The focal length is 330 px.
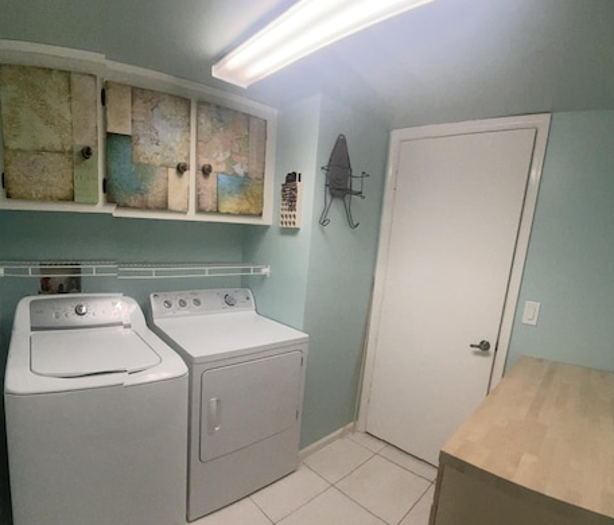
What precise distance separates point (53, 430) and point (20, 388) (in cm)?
20

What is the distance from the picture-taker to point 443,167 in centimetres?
241

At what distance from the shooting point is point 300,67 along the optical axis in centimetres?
175

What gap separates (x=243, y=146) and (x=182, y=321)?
3.91ft

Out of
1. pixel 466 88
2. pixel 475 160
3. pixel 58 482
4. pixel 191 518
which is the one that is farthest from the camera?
pixel 475 160

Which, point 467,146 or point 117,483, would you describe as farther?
point 467,146

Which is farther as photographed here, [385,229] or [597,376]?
[385,229]

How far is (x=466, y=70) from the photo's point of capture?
171 centimetres

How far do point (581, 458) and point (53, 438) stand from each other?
71.9 inches

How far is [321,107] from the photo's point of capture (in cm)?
212

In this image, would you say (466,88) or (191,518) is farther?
(466,88)

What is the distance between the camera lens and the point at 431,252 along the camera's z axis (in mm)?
2424

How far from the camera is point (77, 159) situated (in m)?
1.61

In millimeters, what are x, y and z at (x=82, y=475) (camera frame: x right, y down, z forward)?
(-914, 870, 1160)

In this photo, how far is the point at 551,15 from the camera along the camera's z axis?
130cm

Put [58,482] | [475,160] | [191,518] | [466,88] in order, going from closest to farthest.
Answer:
1. [58,482]
2. [191,518]
3. [466,88]
4. [475,160]

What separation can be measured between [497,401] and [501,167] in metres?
1.44

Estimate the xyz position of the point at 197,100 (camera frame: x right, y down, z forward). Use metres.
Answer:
(-0.65, -0.91, 1.98)

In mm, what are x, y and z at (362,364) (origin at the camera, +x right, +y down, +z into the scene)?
(432, 848, 2670)

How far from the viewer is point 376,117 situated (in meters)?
2.46

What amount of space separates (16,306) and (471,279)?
273 centimetres

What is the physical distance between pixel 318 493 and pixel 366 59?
2366mm

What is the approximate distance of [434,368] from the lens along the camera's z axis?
2.36 metres
